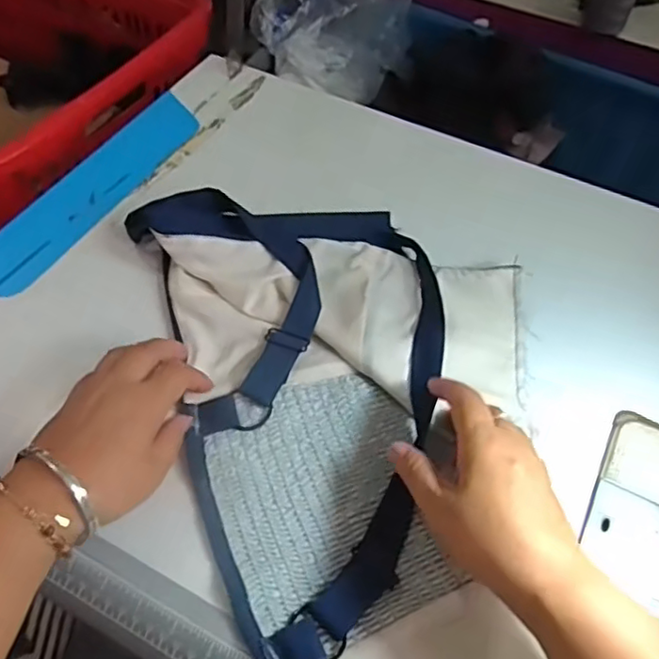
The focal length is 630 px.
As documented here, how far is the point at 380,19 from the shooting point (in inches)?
31.08

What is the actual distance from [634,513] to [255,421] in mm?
259

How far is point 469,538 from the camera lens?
317 mm

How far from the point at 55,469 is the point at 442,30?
67.4cm

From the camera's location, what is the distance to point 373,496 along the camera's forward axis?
40.5 cm

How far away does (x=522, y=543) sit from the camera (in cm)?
30.3

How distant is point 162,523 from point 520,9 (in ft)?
2.506

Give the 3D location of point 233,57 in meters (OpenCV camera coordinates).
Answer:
(-0.104, -0.287, 0.687)

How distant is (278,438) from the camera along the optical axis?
42.6 cm

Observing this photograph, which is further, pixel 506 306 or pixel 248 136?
pixel 248 136

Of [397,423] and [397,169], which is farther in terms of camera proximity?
[397,169]

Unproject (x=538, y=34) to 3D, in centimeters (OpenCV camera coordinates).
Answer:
(26.2, -37.0, 83.1)

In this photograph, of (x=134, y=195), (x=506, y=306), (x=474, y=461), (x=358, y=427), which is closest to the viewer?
(x=474, y=461)

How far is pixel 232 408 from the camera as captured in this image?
1.424 feet

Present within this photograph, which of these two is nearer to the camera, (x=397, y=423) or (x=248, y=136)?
(x=397, y=423)

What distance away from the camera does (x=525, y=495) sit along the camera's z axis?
32.4cm

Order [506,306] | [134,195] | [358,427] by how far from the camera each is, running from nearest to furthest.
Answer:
1. [358,427]
2. [506,306]
3. [134,195]

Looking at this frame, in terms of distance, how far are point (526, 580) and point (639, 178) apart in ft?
2.249

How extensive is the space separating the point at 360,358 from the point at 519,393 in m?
0.120

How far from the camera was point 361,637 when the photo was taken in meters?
0.350

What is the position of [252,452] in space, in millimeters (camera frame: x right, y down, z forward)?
(-52, 83, 417)

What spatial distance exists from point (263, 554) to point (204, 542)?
0.121 feet

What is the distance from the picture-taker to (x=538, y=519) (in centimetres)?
31.7
